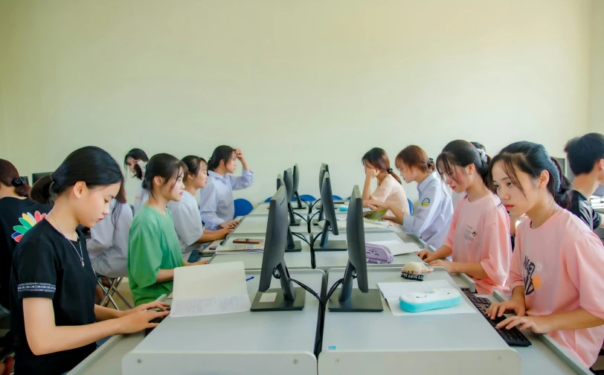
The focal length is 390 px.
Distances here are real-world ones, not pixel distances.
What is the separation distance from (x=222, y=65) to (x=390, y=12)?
1.99 m

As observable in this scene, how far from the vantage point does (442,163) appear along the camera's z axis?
2.08 meters

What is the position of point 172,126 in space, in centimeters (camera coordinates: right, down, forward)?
(-152, -71, 462)

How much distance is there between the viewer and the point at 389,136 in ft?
14.9

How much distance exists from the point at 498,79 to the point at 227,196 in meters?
3.27

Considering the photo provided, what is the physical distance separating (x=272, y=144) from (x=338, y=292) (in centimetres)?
337

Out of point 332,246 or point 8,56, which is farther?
point 8,56

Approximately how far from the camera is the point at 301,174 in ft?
15.2

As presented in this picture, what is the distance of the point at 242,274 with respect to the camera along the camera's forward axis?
59.2 inches

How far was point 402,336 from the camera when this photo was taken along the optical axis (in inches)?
42.3

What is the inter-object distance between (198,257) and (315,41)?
295 centimetres

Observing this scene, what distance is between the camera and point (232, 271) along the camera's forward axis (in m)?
1.52

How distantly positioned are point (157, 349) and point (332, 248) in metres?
1.20

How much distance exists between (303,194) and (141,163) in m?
1.88

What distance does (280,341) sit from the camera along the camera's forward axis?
42.0 inches

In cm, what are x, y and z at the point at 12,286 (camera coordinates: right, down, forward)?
(-91, 31, 123)

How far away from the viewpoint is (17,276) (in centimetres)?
122

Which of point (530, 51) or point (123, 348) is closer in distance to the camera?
point (123, 348)

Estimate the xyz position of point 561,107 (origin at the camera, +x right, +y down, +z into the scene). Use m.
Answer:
(2.93, -0.90, 4.41)

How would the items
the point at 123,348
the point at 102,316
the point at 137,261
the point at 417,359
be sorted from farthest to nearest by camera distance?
the point at 137,261 > the point at 102,316 > the point at 123,348 > the point at 417,359

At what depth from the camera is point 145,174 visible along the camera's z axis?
2057 millimetres

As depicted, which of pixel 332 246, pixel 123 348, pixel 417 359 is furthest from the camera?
pixel 332 246

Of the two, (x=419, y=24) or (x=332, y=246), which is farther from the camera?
(x=419, y=24)
